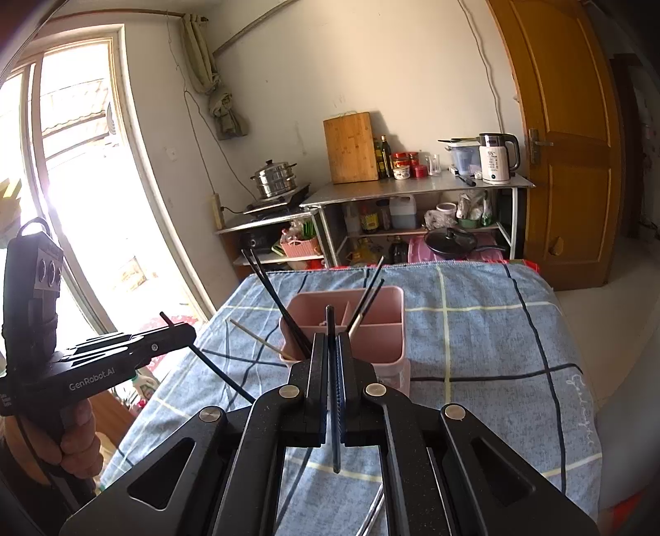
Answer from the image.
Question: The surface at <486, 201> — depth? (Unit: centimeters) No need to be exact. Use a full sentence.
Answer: The surface at <486, 201> is at a depth of 122 cm.

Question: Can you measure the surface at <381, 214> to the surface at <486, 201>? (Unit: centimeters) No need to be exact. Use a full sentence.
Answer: The 3D distance between the surface at <381, 214> and the surface at <486, 201> comes to 67 cm.

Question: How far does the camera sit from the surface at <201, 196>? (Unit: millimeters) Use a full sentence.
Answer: The surface at <201, 196> sits 1413 mm from the camera.

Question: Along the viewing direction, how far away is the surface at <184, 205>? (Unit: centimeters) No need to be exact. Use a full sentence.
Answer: From the lens, the surface at <184, 205> is about 131 cm away.

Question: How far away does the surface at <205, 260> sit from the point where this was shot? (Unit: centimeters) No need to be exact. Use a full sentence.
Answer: The surface at <205, 260> appears at a camera distance of 149 cm.

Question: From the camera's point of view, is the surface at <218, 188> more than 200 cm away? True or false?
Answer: False.

